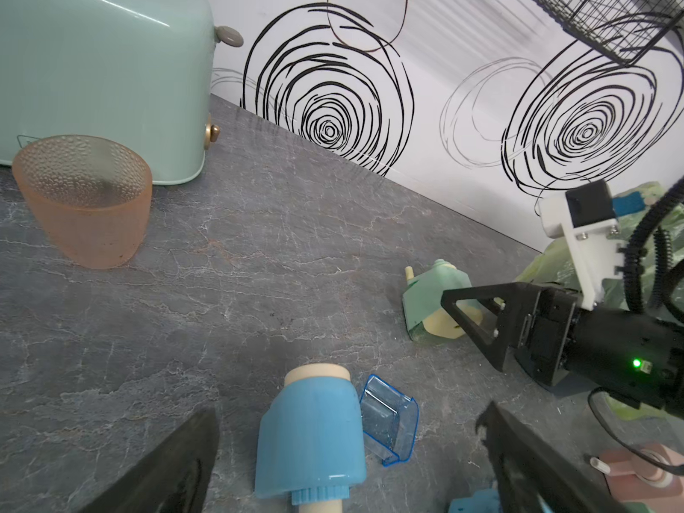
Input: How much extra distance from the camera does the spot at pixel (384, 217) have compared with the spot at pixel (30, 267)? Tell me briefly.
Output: By about 26.7 centimeters.
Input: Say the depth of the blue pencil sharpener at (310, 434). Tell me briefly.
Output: That's 16.9 centimeters.
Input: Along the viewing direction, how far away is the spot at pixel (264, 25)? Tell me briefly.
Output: Roughly 44.3 centimeters.
